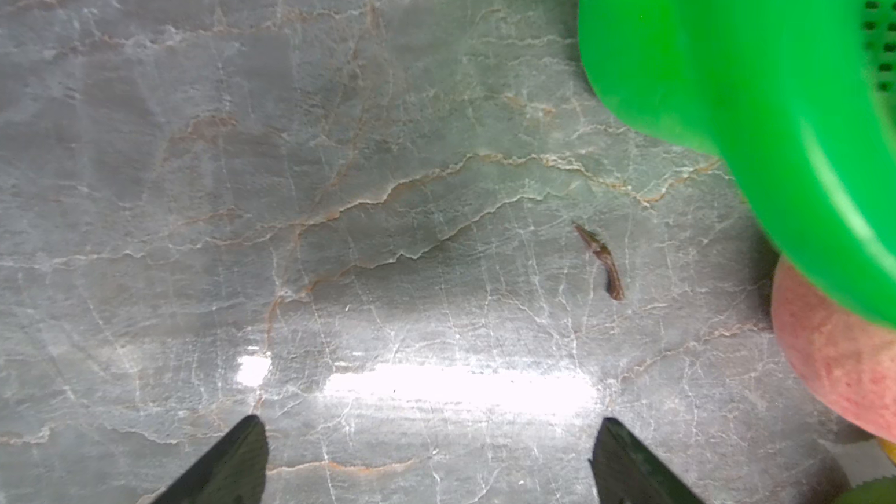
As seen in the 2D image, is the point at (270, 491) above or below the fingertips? Below.
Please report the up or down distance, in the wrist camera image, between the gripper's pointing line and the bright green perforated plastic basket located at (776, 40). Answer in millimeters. 85 mm up.
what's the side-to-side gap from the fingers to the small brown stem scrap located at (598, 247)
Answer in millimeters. 63 mm right.
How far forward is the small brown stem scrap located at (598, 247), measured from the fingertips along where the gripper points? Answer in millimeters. About 58 mm.
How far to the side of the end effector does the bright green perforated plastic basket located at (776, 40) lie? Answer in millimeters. 37 mm right.
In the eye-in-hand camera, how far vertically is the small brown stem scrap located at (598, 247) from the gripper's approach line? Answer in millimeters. 16 mm up.
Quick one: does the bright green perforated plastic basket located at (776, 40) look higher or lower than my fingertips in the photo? Higher.
